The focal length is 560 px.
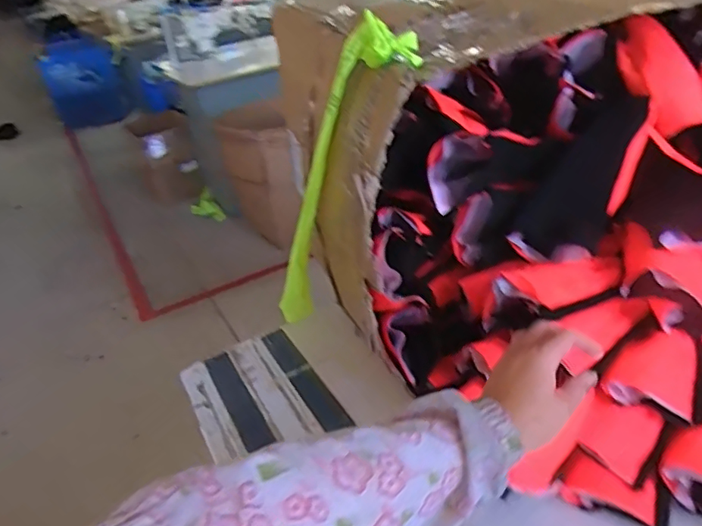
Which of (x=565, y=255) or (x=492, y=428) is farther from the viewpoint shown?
(x=565, y=255)

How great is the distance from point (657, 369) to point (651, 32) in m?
0.457

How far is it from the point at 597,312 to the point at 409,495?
0.316m

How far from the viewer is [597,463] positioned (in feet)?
1.781

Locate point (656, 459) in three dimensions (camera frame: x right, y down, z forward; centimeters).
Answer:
(31.0, 19.9, 54.0)

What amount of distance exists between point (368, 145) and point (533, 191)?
20.8cm

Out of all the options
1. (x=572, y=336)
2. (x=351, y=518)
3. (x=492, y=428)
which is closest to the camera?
(x=351, y=518)

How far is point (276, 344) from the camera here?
2.866 ft

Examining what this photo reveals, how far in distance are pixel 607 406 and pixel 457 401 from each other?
253 mm

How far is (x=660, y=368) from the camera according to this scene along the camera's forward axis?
0.558 m

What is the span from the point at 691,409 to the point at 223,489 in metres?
0.466

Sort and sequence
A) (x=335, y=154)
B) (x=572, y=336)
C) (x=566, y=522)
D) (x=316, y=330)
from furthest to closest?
(x=316, y=330) → (x=335, y=154) → (x=566, y=522) → (x=572, y=336)

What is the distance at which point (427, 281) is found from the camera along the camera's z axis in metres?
0.689

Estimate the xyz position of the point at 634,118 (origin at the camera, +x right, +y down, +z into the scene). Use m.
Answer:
(0.316, -0.161, 0.604)

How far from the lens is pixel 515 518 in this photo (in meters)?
0.551

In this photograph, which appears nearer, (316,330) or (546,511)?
(546,511)

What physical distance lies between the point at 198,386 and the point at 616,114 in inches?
26.00

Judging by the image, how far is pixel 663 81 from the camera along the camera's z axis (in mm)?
709

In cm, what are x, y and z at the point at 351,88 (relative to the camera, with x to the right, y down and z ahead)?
(0.1, -17.8, 57.2)

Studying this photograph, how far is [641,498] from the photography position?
1.713 ft

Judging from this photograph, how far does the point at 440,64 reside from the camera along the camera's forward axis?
508 mm

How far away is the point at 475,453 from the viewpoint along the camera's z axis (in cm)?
38.8

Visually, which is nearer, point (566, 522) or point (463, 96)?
point (566, 522)
